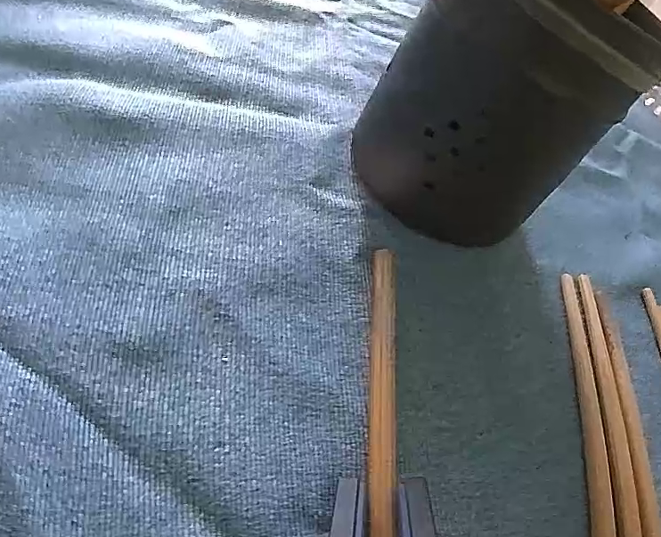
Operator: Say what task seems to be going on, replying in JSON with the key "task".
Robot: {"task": "picking up wooden chopsticks, probably to put them in the dark holder"}
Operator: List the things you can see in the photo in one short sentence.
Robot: A dark container with small holes, several wooden sticks and gripper jaws are seen over a ribbed bluish-green cloth.
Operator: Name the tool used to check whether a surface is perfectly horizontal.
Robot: A spirit level
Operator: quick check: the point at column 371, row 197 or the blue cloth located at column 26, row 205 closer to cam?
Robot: The blue cloth located at column 26, row 205
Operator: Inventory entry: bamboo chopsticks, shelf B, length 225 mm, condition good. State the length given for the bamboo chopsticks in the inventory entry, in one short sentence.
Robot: The bamboo chopsticks are listed as 225 mm long.
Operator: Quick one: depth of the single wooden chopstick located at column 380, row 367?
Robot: 0.144 m
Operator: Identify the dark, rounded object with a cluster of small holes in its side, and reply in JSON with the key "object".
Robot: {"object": "utensil holder"}
